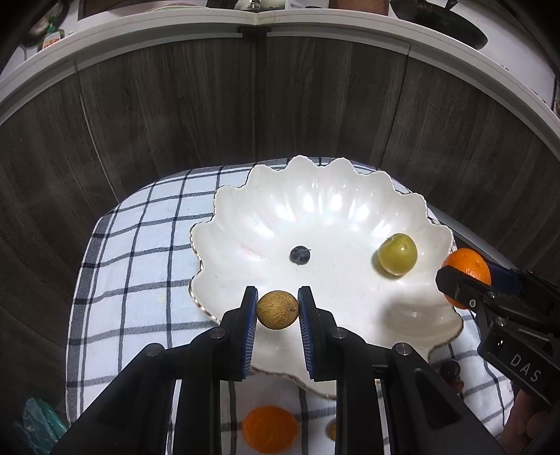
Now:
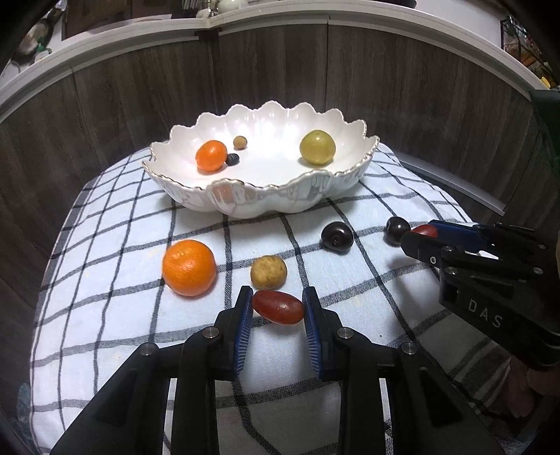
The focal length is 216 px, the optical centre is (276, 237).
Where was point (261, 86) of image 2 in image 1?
[311, 110]
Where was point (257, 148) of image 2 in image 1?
[322, 226]
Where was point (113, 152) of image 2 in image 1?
[130, 176]
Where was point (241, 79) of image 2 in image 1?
[289, 96]
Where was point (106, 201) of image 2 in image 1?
[127, 274]
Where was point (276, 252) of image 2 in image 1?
hidden
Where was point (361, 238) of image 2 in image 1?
hidden
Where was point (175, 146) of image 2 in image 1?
[221, 224]
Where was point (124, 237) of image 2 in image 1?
hidden
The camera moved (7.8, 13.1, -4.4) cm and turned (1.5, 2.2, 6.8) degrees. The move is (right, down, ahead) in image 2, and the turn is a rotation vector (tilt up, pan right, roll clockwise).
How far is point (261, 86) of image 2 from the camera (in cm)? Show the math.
Same point in image 1: (311, 110)
Lens distortion: too large to triangulate
Depth by eye: about 51.0 cm
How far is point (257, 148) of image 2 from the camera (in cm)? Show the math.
Same point in image 1: (322, 226)
Lens distortion: too large to triangulate
Depth by eye: about 32.6 cm
